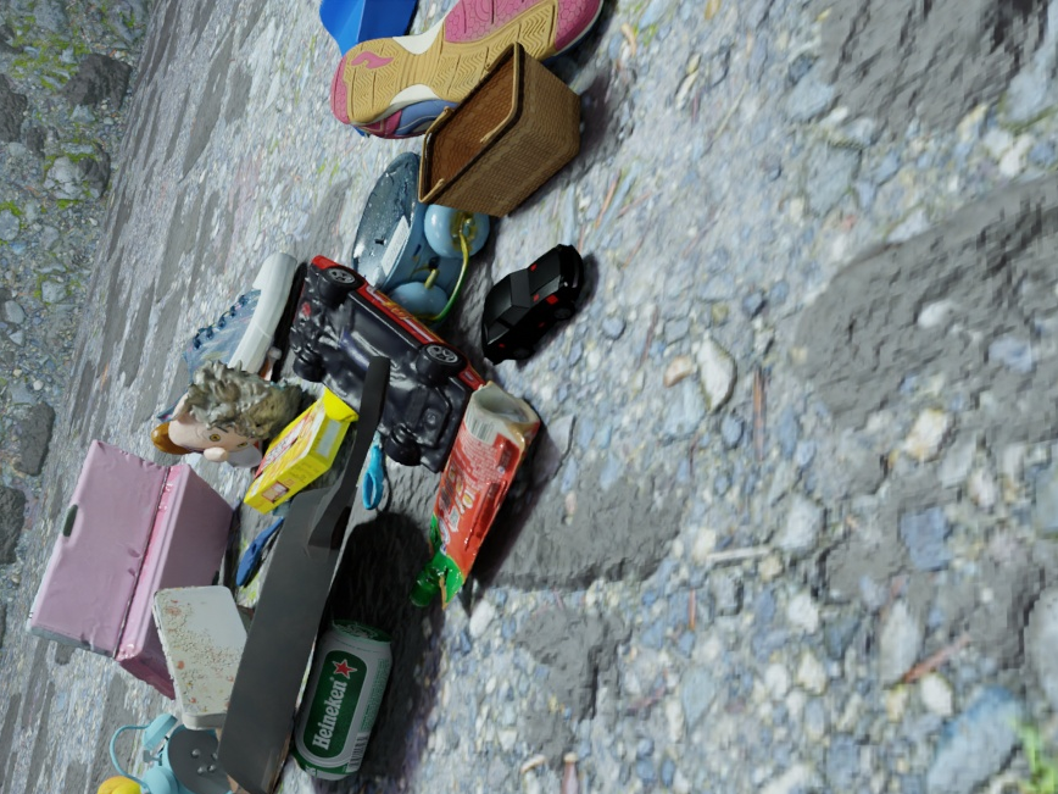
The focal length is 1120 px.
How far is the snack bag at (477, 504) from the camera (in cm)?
69.7
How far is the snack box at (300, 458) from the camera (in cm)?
98.6
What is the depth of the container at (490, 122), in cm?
73.6
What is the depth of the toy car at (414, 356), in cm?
77.7
